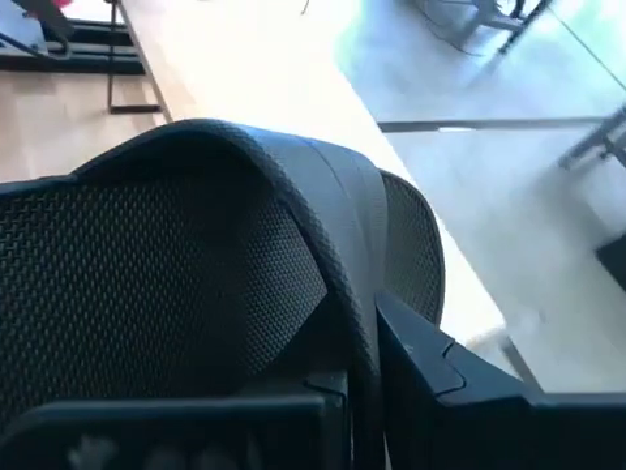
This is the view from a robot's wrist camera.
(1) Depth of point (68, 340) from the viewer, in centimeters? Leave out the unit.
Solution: 11.0
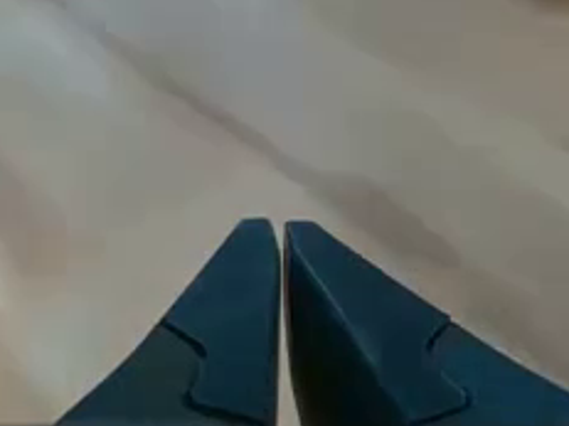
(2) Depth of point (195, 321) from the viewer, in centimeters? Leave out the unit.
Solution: 7.6
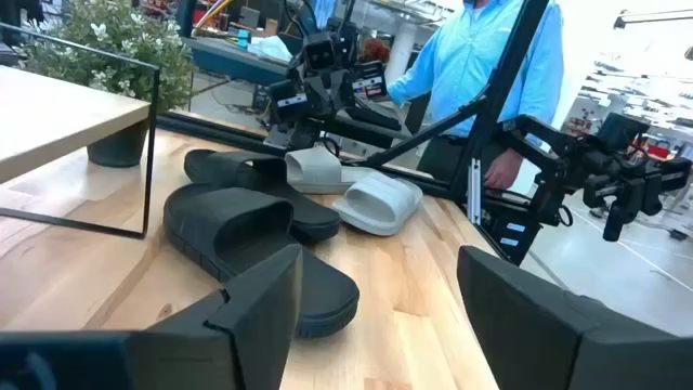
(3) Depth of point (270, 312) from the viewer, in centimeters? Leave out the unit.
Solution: 7.5
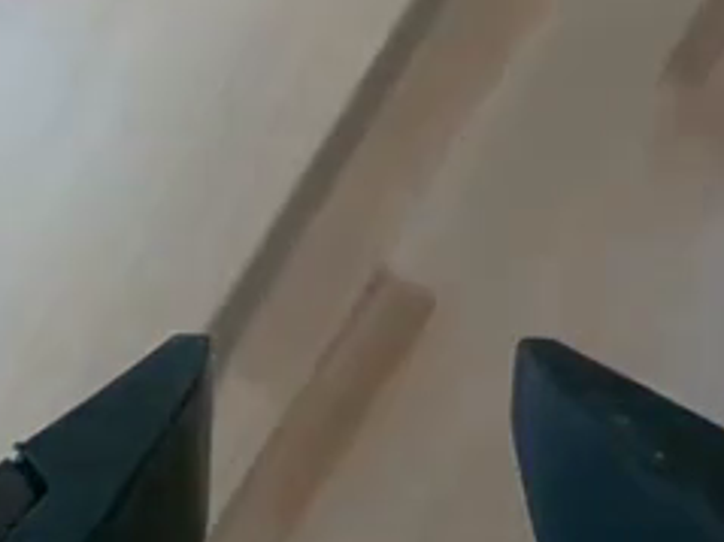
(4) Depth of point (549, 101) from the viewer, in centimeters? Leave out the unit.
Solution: 31.5
